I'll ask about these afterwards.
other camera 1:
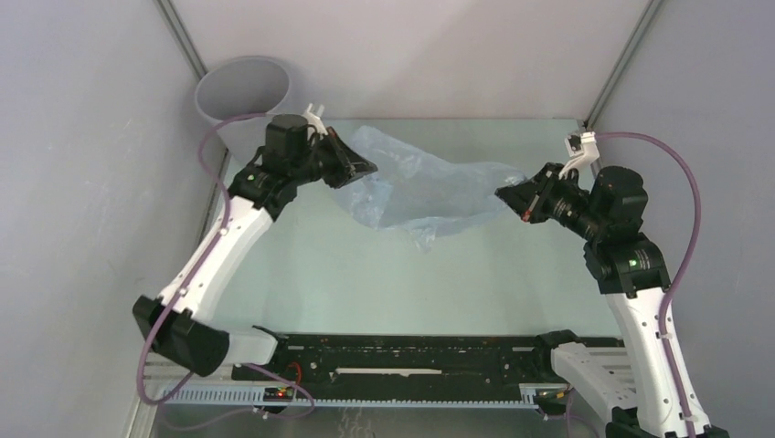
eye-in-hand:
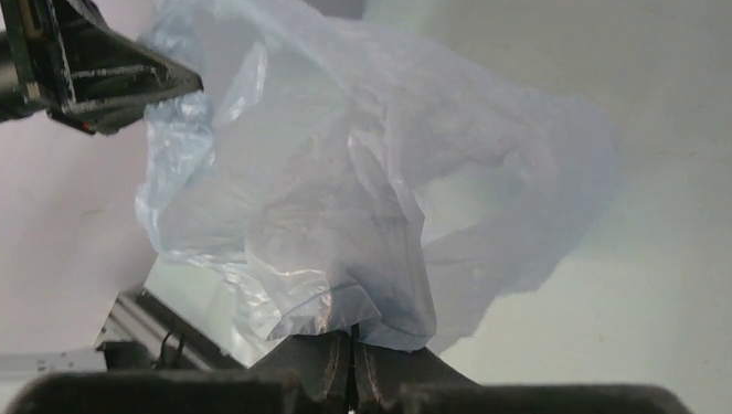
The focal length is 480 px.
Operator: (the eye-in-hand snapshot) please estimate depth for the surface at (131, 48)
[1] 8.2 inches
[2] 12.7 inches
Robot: 2
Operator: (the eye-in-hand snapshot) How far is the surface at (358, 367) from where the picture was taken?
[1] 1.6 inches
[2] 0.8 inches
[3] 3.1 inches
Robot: 3
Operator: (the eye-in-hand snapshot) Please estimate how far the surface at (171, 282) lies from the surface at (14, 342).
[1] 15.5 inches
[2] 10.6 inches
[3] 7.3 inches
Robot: 2
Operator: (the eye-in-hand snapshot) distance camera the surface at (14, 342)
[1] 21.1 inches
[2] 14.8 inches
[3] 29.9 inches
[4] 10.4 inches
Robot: 3
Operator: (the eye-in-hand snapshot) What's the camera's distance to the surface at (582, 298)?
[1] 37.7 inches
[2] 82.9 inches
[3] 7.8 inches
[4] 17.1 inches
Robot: 4
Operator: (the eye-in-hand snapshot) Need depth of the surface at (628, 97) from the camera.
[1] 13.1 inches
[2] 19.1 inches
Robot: 2
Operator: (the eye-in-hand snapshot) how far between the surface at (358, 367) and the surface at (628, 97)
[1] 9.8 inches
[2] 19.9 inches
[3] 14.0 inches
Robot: 2
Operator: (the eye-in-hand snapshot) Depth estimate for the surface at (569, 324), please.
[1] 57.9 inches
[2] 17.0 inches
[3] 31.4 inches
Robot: 2
